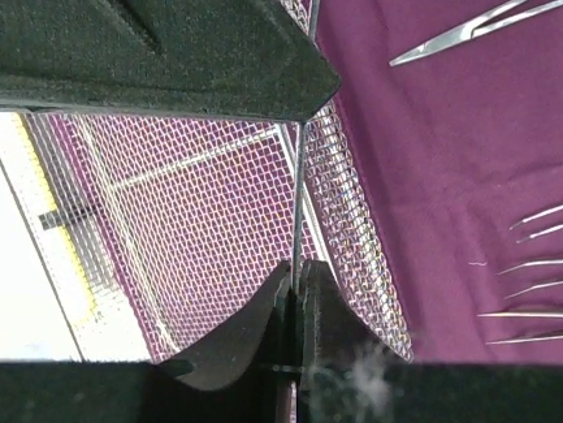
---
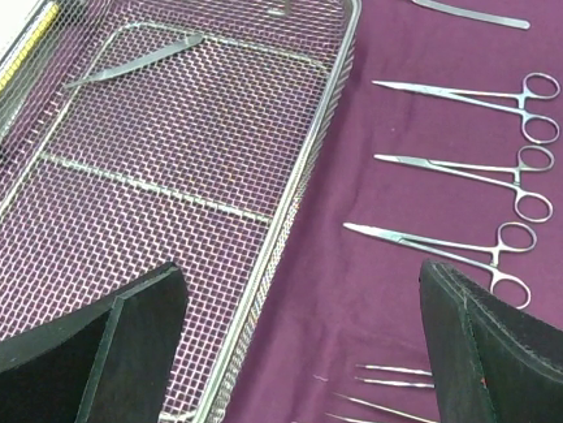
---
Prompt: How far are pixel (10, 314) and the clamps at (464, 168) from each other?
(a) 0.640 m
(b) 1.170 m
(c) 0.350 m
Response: c

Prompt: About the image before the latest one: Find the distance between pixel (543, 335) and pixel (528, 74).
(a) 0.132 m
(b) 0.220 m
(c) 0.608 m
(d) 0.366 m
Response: a

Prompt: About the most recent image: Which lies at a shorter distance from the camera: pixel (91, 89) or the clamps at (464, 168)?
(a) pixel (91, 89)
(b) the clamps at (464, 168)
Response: b

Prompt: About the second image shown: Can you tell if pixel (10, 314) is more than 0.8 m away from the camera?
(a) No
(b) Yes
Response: a

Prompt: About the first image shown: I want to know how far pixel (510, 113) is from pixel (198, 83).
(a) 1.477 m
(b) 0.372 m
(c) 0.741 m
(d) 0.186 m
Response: d

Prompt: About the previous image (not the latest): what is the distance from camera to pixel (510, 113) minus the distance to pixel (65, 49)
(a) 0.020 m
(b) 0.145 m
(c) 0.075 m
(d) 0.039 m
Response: b

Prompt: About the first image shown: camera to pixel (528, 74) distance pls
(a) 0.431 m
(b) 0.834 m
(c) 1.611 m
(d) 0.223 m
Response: d

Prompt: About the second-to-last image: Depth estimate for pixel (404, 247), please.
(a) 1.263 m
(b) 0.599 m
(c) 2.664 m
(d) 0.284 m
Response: d

